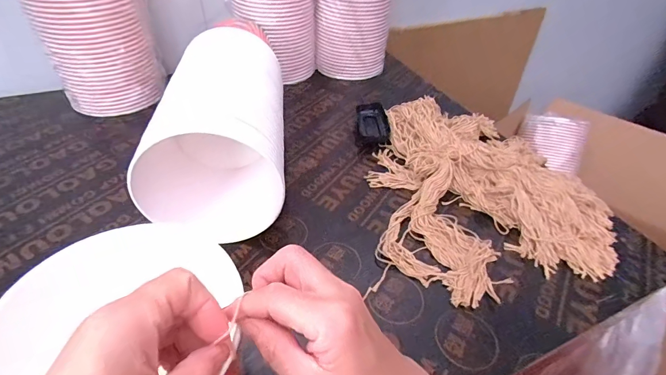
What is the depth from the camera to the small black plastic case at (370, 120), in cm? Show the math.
Edge pixels: (373, 102), (373, 144)
Actual size across the line of sight ≈ 7.7 cm
Size in pixels = 144 - 102 = 42 px
Focal length ≈ 360 px
Distance from the camera = focal length · actual size / size in pixels = 360 · 7.7 / 42 = 66.0 cm
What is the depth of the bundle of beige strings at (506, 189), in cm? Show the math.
Edge pixels: (374, 252), (616, 252)
Actual size across the line of sight ≈ 35.9 cm
Size in pixels = 616 - 374 = 242 px
Distance from the camera = focal length · actual size / size in pixels = 360 · 35.9 / 242 = 53.4 cm
